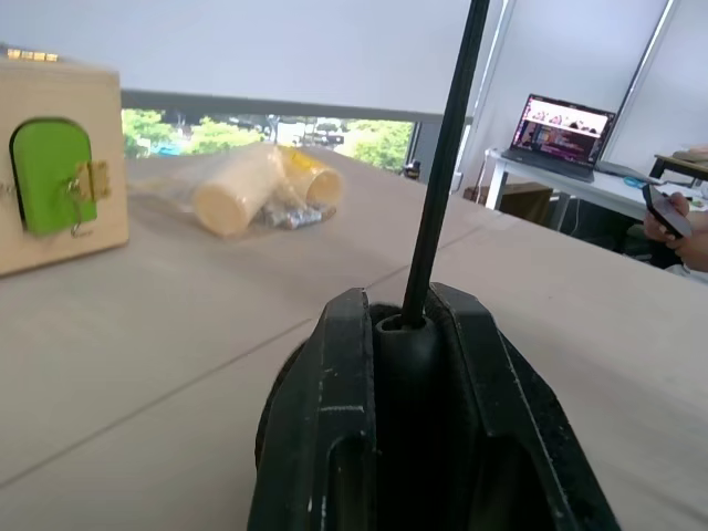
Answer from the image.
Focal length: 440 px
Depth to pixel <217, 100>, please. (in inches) Depth: 31.3 inches.
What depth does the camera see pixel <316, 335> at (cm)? Around 7.4 centimetres.
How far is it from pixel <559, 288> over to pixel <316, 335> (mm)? Straight line: 429 millimetres.
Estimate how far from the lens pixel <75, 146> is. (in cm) Somewhere near 27.4 centimetres.
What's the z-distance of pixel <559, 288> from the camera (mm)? The depth is 446 millimetres.
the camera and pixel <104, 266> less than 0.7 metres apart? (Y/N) Y
